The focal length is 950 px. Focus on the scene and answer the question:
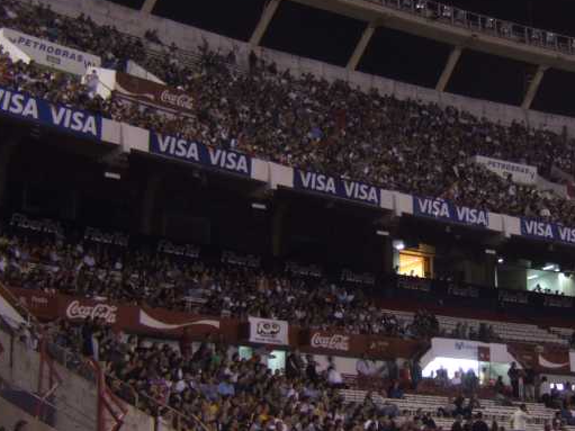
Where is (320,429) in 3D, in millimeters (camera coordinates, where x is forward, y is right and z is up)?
(21498, 739, -4823)

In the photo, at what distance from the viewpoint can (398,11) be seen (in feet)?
133

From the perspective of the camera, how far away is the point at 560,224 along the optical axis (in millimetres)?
36499

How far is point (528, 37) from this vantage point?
43.9 m

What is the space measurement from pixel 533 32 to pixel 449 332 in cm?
1750

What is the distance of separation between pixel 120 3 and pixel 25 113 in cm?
1419

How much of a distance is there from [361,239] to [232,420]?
16135 millimetres

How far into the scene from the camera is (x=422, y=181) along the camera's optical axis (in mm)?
34786

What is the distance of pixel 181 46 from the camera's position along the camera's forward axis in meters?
38.5

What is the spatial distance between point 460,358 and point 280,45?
1684cm

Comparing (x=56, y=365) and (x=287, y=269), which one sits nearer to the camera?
(x=56, y=365)

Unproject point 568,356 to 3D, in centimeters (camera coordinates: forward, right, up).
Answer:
(3408, 1031, -517)

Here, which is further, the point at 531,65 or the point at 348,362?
the point at 531,65

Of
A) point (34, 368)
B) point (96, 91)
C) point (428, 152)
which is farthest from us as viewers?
point (428, 152)

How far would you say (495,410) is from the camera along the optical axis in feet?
96.4

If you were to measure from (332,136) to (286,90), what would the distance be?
3695 millimetres

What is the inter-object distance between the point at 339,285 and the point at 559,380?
8918 millimetres

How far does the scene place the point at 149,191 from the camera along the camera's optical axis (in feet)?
103

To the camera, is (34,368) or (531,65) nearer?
(34,368)

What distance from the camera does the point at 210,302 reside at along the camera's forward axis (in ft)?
94.5

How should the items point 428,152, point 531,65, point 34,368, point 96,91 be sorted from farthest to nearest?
point 531,65
point 428,152
point 96,91
point 34,368

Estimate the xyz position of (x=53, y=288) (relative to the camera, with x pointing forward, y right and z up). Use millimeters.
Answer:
(25339, -5955, -1886)

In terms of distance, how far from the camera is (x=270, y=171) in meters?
30.2
